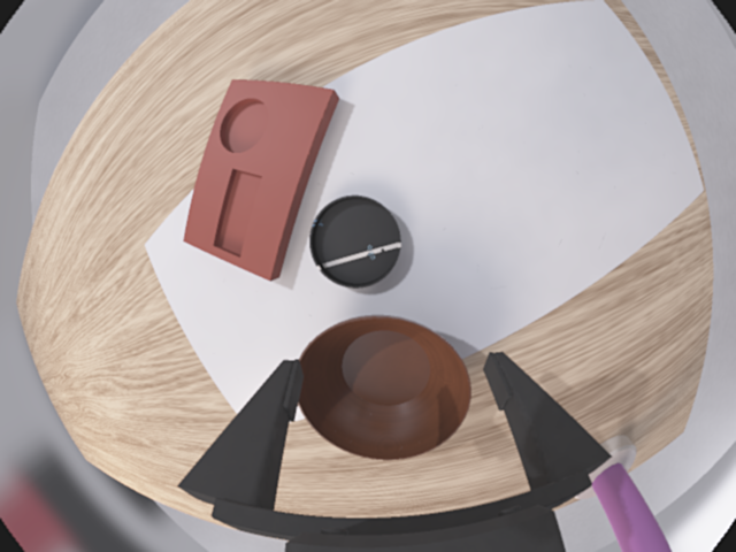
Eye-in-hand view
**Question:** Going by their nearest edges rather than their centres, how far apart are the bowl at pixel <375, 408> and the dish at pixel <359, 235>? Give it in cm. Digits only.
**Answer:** 2.0

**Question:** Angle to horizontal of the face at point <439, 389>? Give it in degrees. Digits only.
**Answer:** 51

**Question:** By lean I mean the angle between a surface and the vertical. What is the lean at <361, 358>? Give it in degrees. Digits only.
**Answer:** 90

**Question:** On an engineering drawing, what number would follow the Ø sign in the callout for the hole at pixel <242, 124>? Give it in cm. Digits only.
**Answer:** 4.3

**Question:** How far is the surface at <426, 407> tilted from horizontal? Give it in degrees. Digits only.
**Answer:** 51

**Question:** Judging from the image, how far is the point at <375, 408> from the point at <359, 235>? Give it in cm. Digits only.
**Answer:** 12.9

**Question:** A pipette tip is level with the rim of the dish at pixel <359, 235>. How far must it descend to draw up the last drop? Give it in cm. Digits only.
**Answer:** 0.8

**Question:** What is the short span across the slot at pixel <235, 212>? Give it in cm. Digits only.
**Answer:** 2.7

